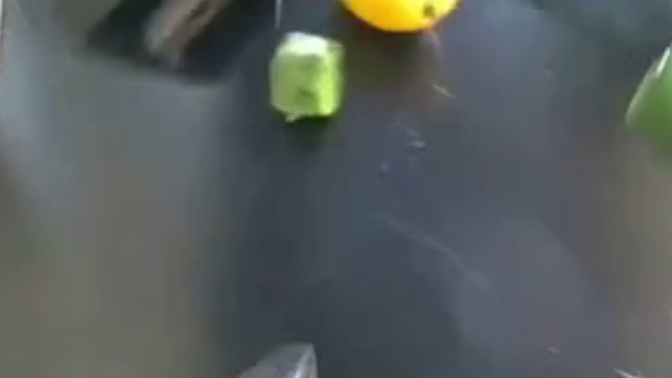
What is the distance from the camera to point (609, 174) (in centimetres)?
29.2

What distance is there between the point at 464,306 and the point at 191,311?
0.09m

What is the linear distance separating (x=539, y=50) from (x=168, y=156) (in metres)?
0.17

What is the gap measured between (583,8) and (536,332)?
0.427 ft

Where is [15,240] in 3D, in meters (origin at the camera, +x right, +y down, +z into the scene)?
(-0.105, 0.018, 0.270)

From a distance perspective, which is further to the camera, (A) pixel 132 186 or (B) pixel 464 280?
(A) pixel 132 186

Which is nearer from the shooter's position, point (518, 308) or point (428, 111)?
point (518, 308)

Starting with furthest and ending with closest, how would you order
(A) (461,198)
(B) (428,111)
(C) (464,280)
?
(B) (428,111), (A) (461,198), (C) (464,280)

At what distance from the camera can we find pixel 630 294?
0.25 m

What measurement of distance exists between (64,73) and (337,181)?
125 mm

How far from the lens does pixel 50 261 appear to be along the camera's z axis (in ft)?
0.86

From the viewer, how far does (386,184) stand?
0.946ft

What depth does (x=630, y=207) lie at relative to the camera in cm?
28.1

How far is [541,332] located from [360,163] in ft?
0.32

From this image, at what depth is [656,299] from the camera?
0.825ft

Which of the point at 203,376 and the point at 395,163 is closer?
the point at 203,376

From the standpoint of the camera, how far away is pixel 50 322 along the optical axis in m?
0.25

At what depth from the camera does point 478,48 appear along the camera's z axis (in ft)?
1.14

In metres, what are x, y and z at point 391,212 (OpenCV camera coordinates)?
(0.021, 0.009, 0.278)

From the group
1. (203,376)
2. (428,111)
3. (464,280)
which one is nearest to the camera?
(203,376)

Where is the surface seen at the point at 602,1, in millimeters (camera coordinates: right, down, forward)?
(51, -36, 142)

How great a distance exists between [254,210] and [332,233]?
0.097 ft

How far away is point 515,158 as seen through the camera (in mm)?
298
